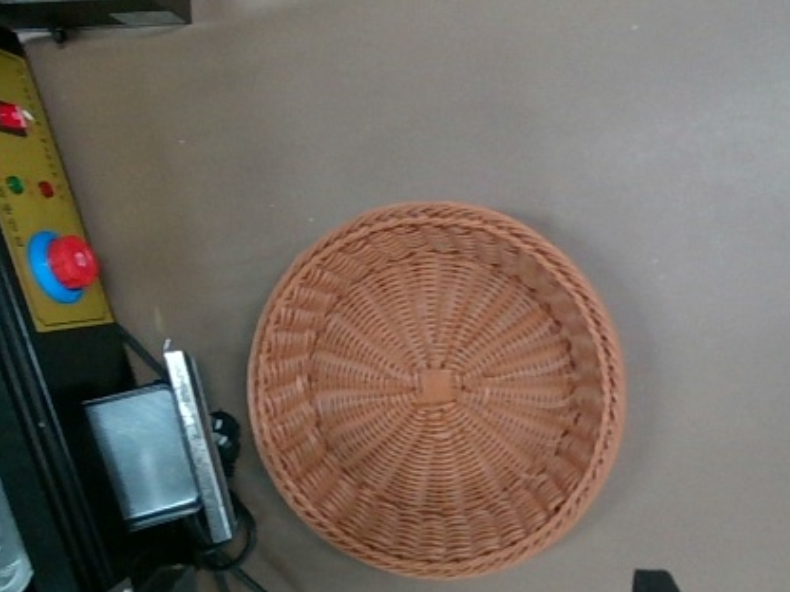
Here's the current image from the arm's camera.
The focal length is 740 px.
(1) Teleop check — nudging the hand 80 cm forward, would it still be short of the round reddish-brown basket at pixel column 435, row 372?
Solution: no
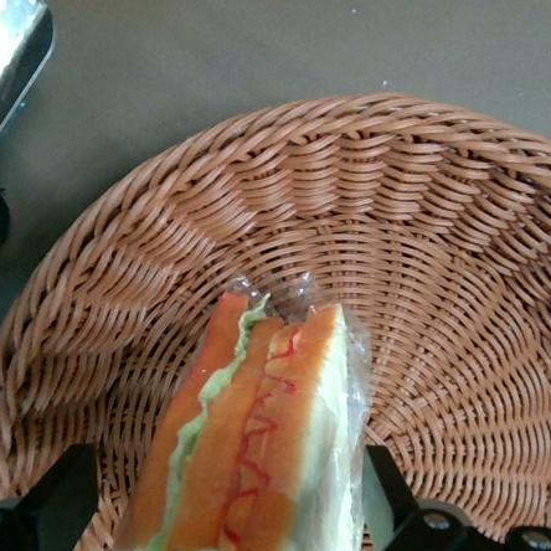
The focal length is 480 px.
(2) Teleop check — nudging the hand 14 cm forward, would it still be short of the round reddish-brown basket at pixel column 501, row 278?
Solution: no
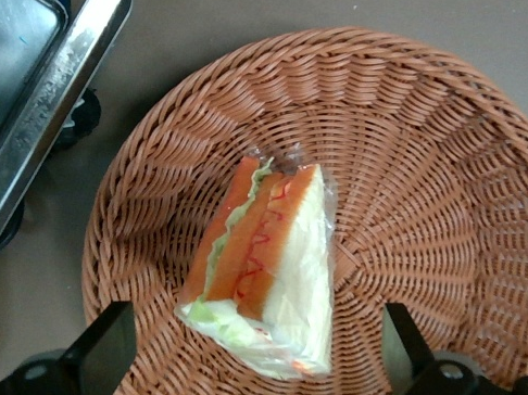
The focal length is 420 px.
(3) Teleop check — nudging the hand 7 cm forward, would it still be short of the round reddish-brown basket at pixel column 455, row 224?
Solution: yes
